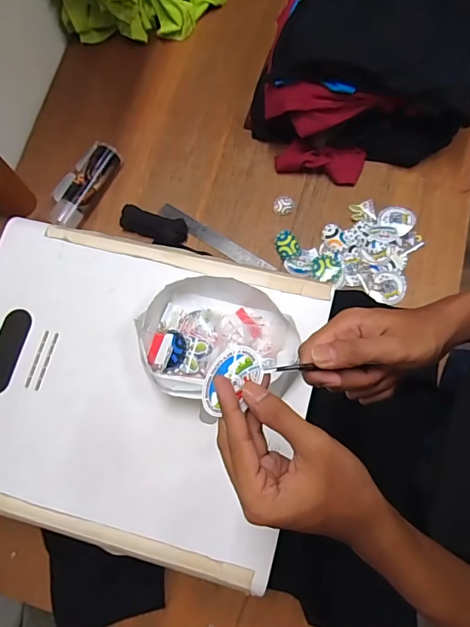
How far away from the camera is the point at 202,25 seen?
3.105 feet

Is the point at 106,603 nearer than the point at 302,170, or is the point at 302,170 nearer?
the point at 106,603

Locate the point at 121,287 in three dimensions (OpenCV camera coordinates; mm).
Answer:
(-159, -36, 613)

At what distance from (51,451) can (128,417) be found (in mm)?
111

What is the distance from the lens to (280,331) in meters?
0.56

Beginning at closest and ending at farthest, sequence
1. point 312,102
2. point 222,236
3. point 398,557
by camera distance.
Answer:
point 398,557
point 312,102
point 222,236

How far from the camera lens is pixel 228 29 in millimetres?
962

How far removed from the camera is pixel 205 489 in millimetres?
523

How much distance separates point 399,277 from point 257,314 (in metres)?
0.31

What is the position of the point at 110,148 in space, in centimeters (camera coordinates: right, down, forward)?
(-24.0, -31.7, 86.5)

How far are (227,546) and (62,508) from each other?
0.22 meters

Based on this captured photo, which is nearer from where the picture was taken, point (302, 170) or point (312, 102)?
point (312, 102)

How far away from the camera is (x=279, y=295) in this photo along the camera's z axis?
1.914 ft

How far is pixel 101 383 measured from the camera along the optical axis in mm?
586

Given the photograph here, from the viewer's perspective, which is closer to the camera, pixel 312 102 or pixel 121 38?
pixel 312 102

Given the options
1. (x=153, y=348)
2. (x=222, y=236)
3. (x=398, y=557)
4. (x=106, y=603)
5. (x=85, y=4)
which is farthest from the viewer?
(x=85, y=4)

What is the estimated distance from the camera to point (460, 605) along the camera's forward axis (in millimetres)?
275

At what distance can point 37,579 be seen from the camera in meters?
0.67

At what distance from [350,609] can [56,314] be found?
1.945ft

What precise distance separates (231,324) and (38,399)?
28.2 centimetres

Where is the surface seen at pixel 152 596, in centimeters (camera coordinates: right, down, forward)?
(-12.7, 43.5, 63.6)

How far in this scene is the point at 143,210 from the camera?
838 millimetres

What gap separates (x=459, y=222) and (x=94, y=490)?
72.6 cm
